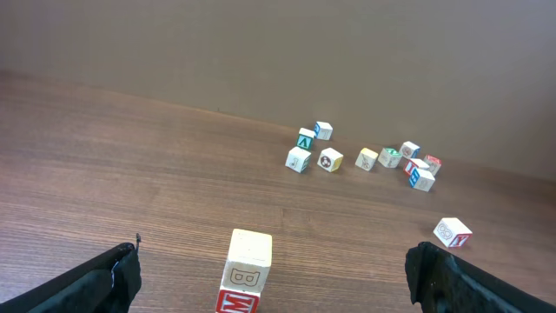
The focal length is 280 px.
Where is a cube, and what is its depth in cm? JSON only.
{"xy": [453, 231], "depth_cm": 39.3}
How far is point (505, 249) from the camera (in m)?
0.43
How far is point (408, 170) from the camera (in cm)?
56.6
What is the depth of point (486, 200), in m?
0.56
